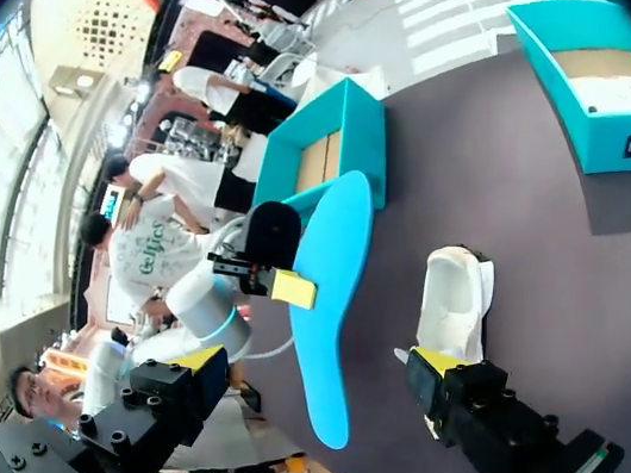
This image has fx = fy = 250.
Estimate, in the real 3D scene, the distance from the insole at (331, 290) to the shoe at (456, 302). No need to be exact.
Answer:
About 0.24 m
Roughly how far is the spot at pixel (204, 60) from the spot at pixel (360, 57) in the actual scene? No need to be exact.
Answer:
About 4.27 m
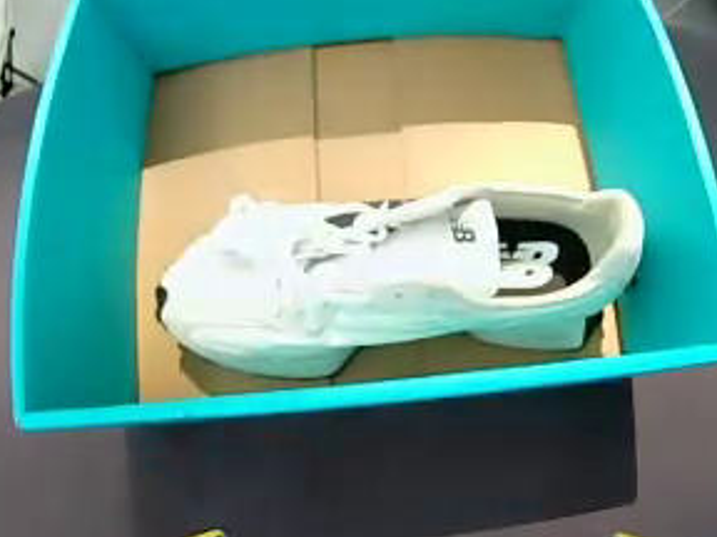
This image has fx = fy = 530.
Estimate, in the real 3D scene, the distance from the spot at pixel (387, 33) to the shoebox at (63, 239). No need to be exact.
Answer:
About 0.29 m
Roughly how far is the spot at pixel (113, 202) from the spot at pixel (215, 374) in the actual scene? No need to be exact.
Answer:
About 0.15 m
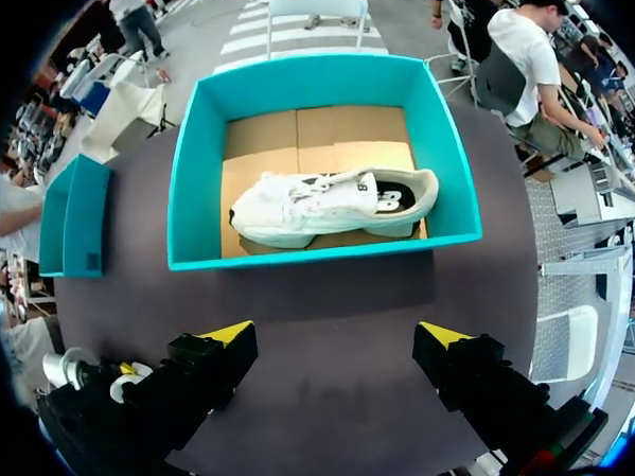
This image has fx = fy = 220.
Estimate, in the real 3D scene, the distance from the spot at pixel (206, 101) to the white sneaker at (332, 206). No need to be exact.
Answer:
About 0.29 m
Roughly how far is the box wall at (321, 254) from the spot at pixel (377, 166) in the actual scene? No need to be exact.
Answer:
About 0.14 m
